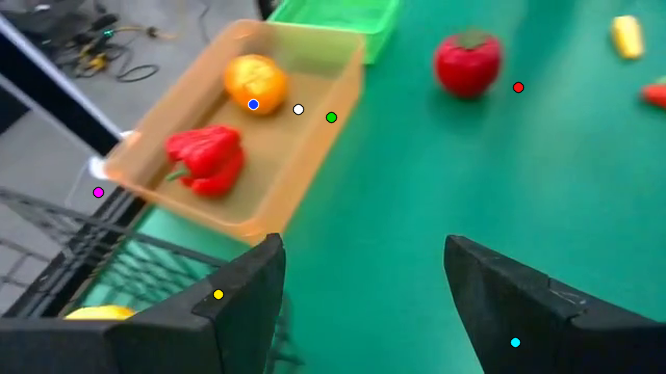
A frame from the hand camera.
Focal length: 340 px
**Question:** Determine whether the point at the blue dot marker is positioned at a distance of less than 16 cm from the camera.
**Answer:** No

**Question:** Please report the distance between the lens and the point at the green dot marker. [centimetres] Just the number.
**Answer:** 34.6

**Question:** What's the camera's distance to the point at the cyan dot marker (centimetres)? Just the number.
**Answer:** 7.1

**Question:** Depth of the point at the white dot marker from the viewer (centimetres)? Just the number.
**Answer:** 41.6

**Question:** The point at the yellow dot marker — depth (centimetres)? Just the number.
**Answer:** 6.7

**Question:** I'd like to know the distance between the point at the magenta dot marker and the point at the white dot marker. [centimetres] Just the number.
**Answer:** 158.5

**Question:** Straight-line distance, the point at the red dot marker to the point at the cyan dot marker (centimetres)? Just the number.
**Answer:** 37.6

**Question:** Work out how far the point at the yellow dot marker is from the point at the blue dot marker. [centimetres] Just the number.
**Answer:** 35.0

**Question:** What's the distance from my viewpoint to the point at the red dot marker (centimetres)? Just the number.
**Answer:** 37.5

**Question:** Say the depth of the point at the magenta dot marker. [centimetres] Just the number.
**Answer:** 157.5

